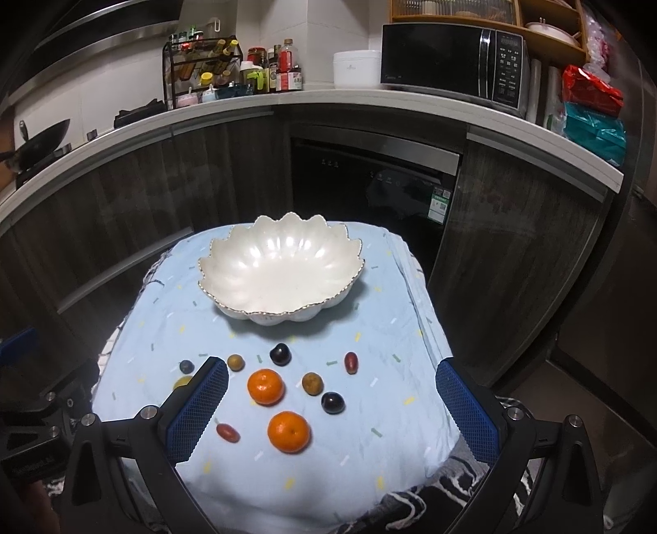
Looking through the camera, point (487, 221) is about 0.454m away.
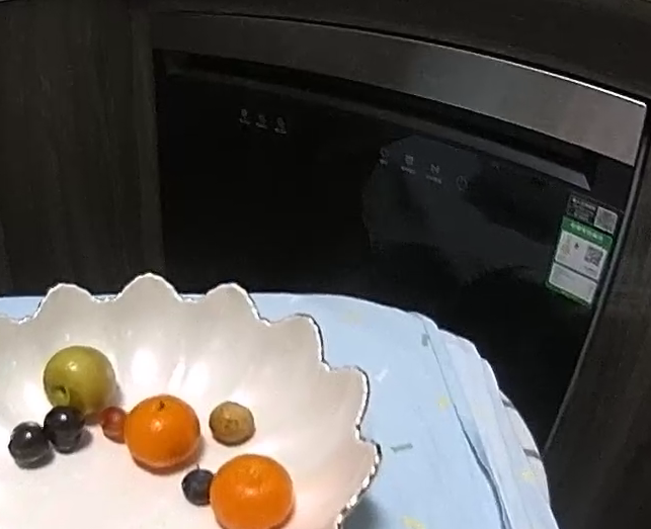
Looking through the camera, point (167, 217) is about 0.849m away.
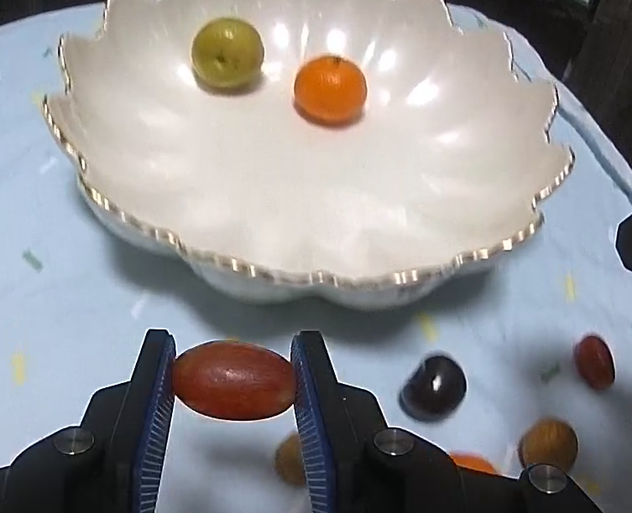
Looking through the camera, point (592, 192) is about 0.322m away.
